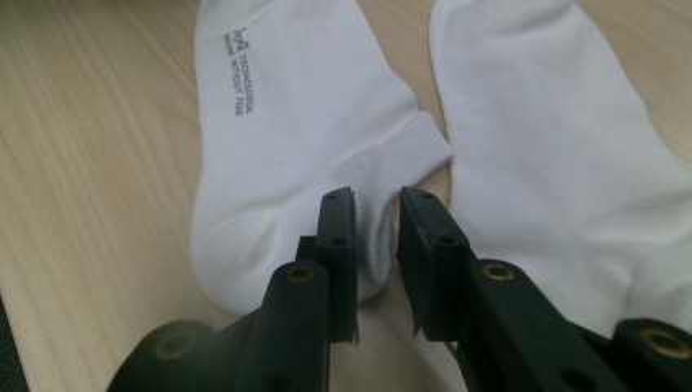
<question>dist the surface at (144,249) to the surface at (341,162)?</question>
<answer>72 mm</answer>
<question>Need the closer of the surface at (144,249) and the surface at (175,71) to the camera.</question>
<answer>the surface at (144,249)</answer>
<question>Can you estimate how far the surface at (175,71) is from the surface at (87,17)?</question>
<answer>64 mm</answer>
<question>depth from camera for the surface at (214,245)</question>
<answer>98 mm</answer>
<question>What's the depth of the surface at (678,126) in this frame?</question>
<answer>138 mm</answer>
